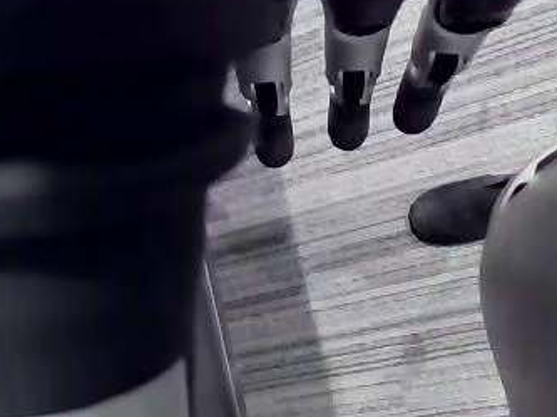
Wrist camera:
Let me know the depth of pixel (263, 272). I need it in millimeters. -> 680 mm
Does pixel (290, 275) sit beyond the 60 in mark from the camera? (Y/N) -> N
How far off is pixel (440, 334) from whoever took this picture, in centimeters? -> 58.6 cm
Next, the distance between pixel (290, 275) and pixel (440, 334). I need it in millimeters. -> 203 mm
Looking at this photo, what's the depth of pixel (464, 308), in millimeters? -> 579 mm
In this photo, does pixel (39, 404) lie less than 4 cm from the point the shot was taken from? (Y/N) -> N
